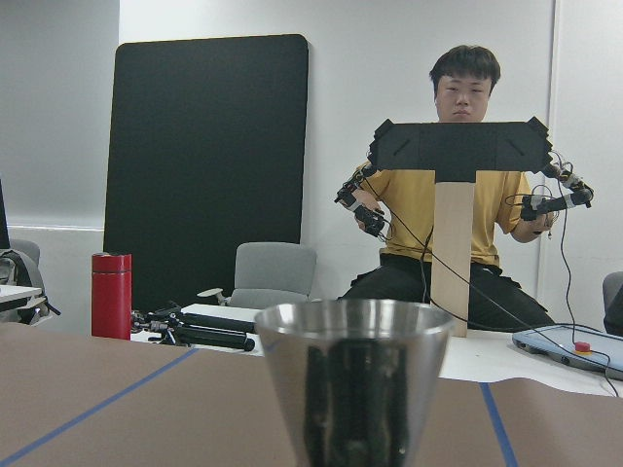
Give the depth of the spot at pixel <520, 36> relative to the camera. I need it in m. Leave out the unit.
2.28
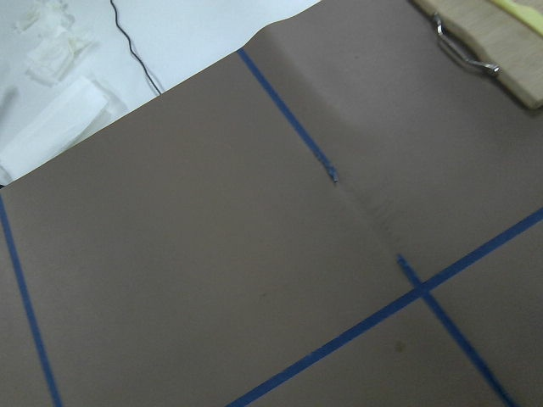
Give the depth of the spot at pixel <33, 304> relative to the camera. I need it in m. Leave out the unit.
0.48
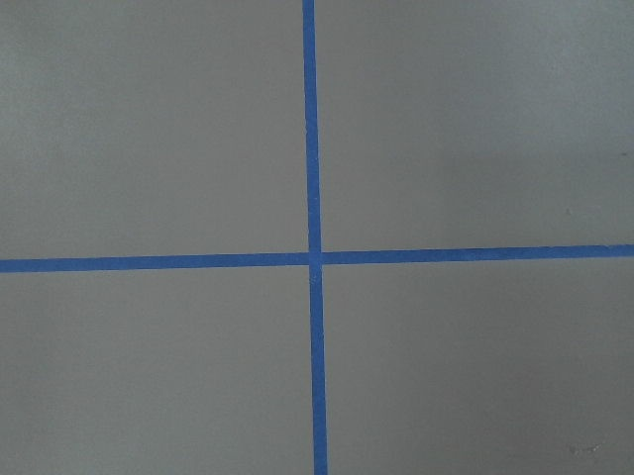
Give the depth of the spot at pixel <188, 449> relative to the camera. I need it in m. Leave out the unit.
0.34
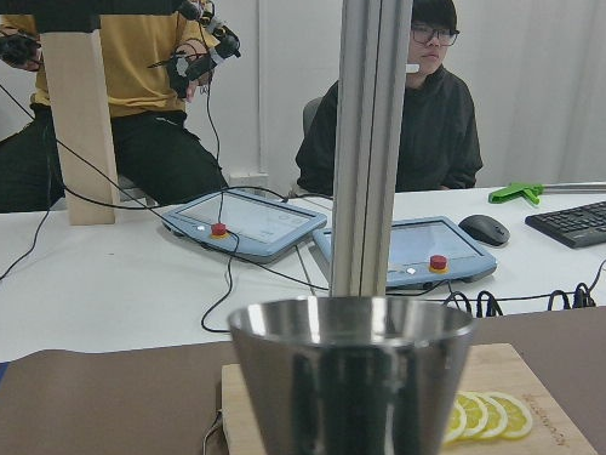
Give the depth of the spot at pixel <396, 295> relative to the camera. I need it in m. Leave out the unit.
0.95
